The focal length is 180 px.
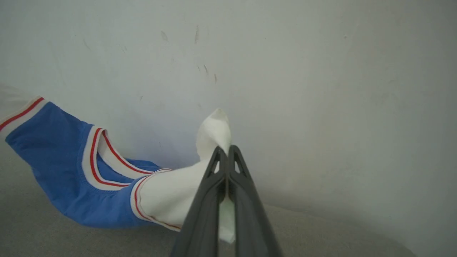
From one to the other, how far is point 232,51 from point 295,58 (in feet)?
0.33

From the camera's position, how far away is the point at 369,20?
221 mm

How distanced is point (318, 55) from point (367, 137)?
6.61 inches

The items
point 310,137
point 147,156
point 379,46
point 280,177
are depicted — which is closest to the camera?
point 379,46

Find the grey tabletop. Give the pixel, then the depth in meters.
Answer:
(71, 242), 0.232 meters

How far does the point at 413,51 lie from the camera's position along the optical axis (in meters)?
0.22

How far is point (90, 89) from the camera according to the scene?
43.6cm

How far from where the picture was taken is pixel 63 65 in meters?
0.42

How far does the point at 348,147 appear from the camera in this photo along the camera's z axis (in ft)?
1.04

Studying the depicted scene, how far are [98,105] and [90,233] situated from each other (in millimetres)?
329

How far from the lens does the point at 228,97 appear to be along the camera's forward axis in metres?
0.34

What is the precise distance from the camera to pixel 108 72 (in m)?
0.39

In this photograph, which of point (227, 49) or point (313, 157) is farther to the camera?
point (313, 157)

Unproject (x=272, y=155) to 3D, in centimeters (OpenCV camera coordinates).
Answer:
(9.5, 6.0, 37.3)

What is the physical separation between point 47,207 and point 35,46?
16.31 inches

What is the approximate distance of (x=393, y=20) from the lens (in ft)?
0.70

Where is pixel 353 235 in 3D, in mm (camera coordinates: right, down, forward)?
(217, 186, 292)

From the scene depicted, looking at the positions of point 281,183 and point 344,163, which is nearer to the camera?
point 344,163
